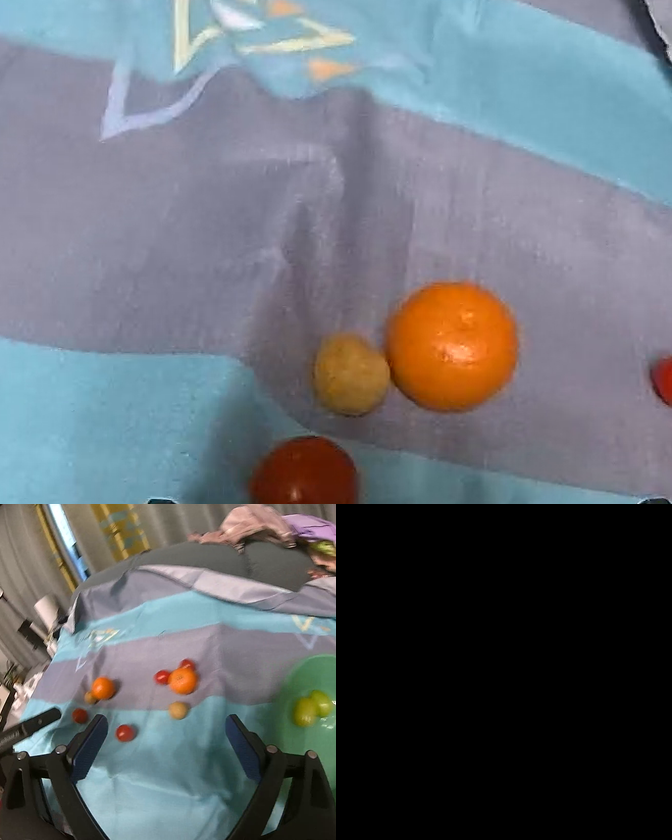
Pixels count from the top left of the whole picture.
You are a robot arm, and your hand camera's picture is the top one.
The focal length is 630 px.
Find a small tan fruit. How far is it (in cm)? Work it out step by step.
Location: (352, 374)
Edges: (351, 332), (351, 417)
Apparent size = 417 - 332 = 85 px
True size ≈ 2.8 cm
Depth = focal length × true size / apparent size = 630 × 2.8 / 85 = 20.8 cm
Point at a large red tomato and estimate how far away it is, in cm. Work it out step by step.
Location: (306, 489)
Edges: (248, 491), (358, 491)
Apparent size = 358 - 248 = 110 px
True size ≈ 3.2 cm
Depth = focal length × true size / apparent size = 630 × 3.2 / 110 = 18.3 cm
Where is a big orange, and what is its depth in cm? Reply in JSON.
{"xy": [454, 346], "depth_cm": 20.9}
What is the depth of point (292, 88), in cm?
29.5
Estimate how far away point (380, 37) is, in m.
0.386
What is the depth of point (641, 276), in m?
0.310
